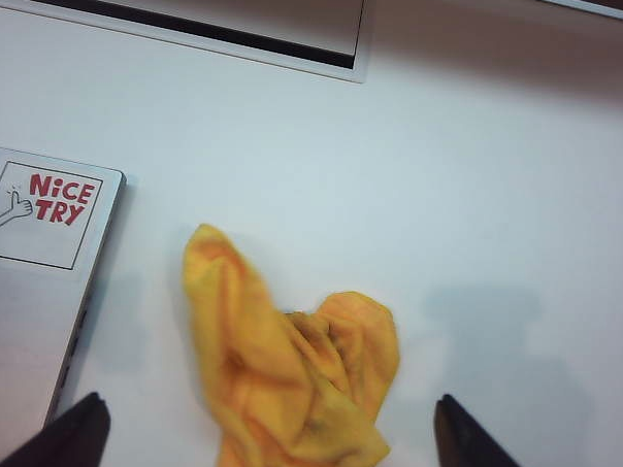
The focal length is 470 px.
how far away is point (x=482, y=296) from the camera in this shot
In inches, please.
16.5in

Order point (x=209, y=120) and point (x=201, y=240) by distance to the camera: which is closest?
point (x=201, y=240)

For this image, determine the depth of point (x=500, y=11). In inches, please.
20.3in

Compute the depth of point (x=240, y=241) in camera coordinates. In inches, please.
16.1in

